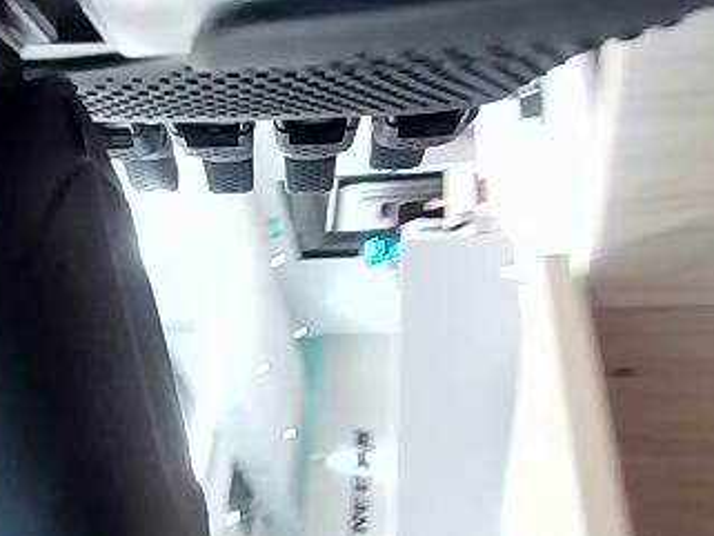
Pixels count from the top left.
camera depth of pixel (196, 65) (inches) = 2.3
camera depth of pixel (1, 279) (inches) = 1.8
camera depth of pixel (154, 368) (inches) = 2.6
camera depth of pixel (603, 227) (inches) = 11.8
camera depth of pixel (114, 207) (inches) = 2.4
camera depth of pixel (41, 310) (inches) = 2.0
